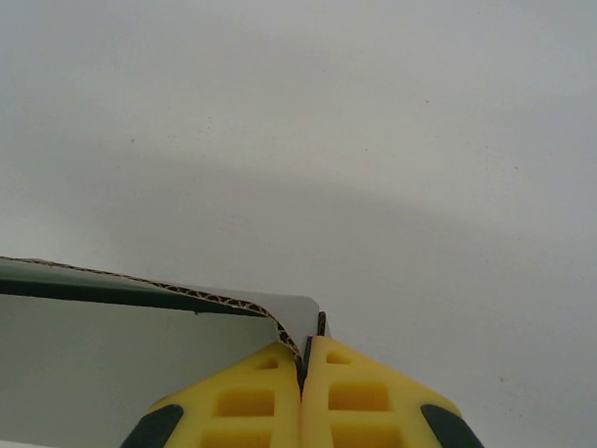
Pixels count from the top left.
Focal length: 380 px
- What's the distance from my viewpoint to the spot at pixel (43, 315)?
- 208 mm.
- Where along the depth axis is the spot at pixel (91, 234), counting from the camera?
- 253 mm.
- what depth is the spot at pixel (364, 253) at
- 227 mm.
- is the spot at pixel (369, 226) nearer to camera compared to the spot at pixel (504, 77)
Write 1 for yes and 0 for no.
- 1
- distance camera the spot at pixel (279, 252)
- 233 mm.
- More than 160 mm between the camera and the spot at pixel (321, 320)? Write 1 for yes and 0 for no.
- 1
